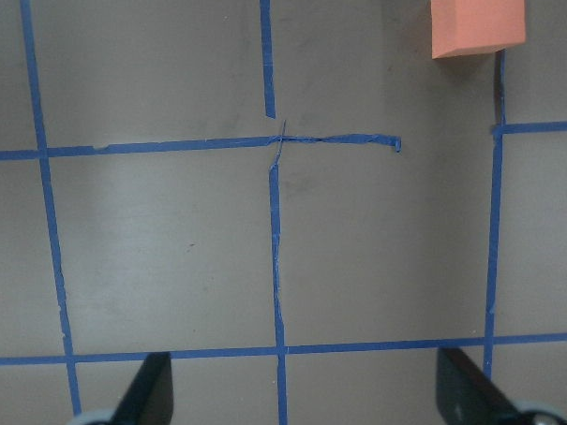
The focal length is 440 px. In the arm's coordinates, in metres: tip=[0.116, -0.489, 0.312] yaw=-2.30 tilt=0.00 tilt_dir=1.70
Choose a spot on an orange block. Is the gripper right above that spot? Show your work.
Orange block: pixel (478, 12)
Spot straight below the gripper: (283, 226)
Offset right in the image ≈ 0.172 m
Offset up in the image ≈ 0.198 m
Image right, in the arm's axes = (cos(yaw), sin(yaw)) = (cos(-2.30), sin(-2.30)) = (-0.666, -0.746)
Image up, in the arm's axes = (-sin(yaw), cos(yaw)) = (0.746, -0.666)
Move = offset right · image right + offset up · image up = 0.172 · (-0.666, -0.746) + 0.198 · (0.746, -0.666) = (0.033, -0.260) m
Target = tip + move = (0.116, -0.489) + (0.033, -0.260) = (0.149, -0.749) m
Distance to move = √(0.033² + (-0.260)²) = 0.262 m
Lined up (within 0.02 m)? 0.262 ≥ 0.02, so no
